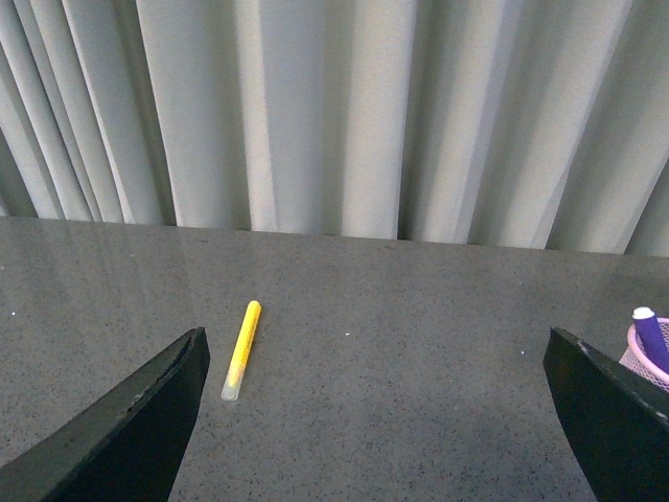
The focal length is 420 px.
Aligning with the yellow marker. Lateral correction? Vertical correction?
=> 10cm left, then 23cm down
Is the purple pen on the left or right of the gripper as seen in the photo?
=> Right
What's the approach distance from the fingertips to the yellow marker?
=> Approximately 25cm
if the hand moves 7cm straight ahead, does it still fall short of the purple pen
Return a boolean.
=> True
